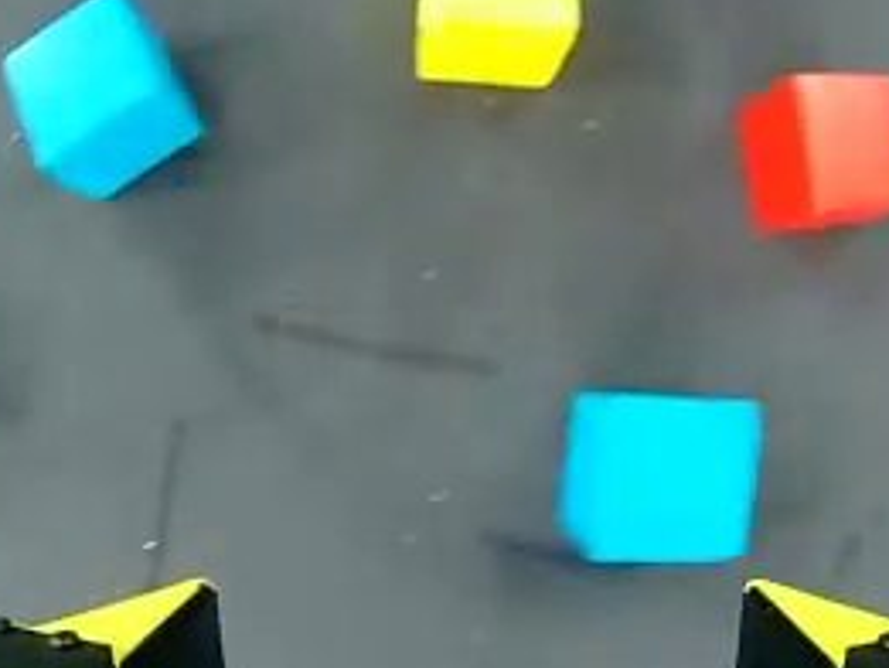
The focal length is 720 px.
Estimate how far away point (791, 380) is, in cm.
16.3
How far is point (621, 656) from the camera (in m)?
0.155
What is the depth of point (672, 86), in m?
0.163
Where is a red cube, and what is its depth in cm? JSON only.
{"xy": [825, 151], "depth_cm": 13.6}
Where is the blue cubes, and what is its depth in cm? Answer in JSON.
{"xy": [655, 478], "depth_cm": 12.6}
